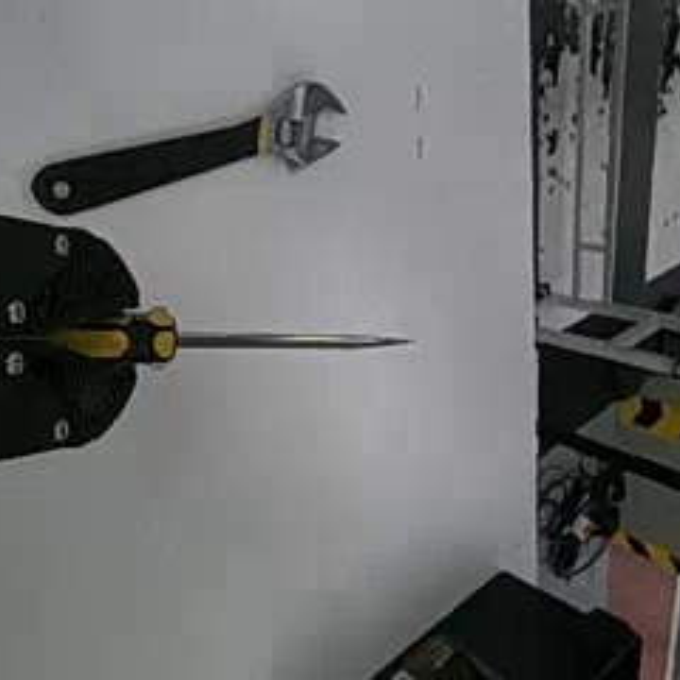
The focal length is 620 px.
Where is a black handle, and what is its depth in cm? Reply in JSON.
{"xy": [80, 185], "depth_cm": 30.5}
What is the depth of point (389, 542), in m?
0.536
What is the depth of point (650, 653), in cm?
350.2
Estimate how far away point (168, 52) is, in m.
0.325
